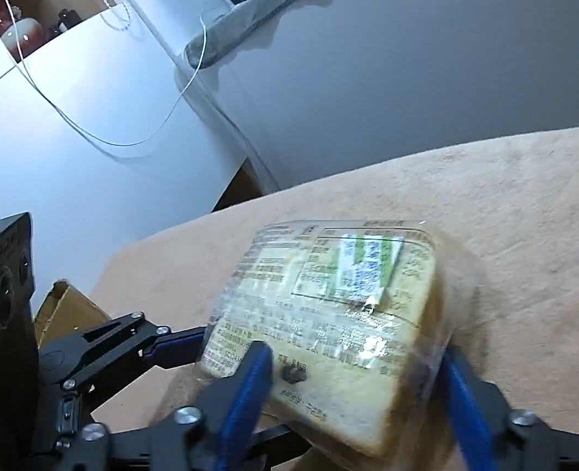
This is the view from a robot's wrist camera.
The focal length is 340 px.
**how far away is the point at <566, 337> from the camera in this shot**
8.5 centimetres

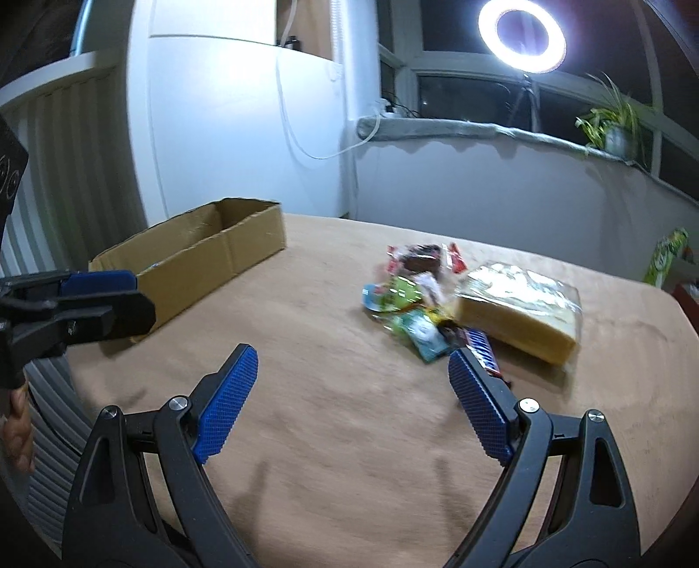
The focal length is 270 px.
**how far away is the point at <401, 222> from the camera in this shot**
85.1 centimetres

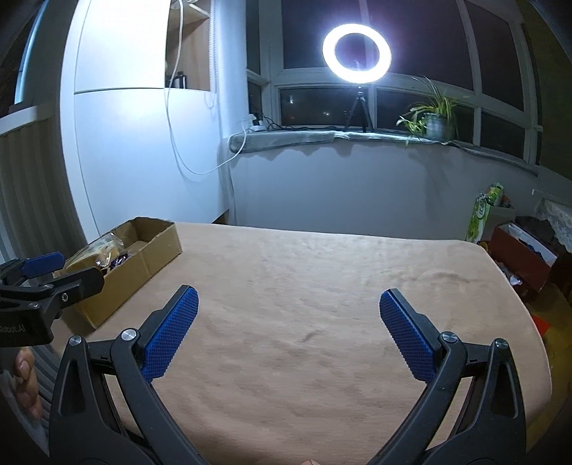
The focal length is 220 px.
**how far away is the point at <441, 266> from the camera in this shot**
32.6 centimetres

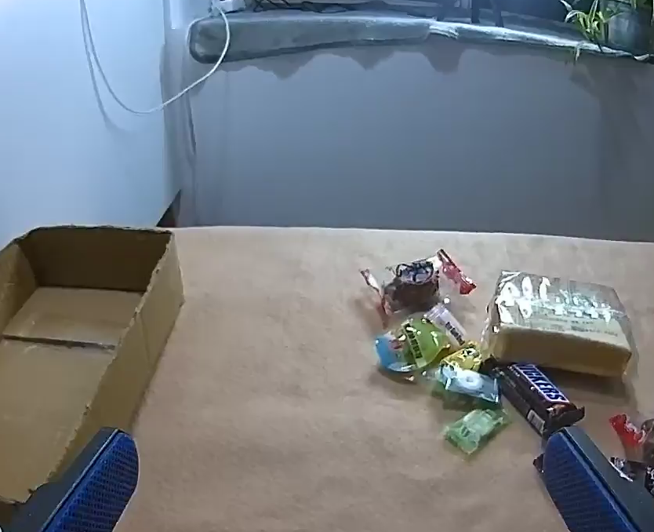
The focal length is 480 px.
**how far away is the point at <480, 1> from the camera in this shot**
79.5 centimetres

